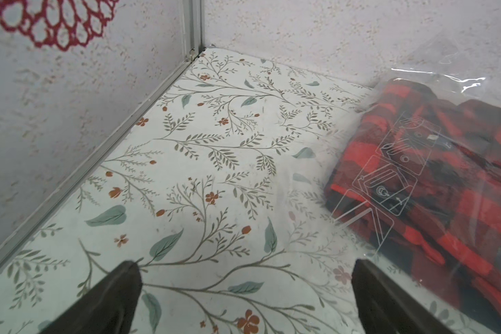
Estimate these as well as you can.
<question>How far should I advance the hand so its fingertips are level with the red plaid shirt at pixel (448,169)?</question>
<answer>15.0cm</answer>
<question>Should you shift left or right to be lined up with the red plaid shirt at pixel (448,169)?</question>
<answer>Right</answer>
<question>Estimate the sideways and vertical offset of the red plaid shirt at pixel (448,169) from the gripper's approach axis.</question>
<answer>21.8cm right; 5.1cm down</answer>
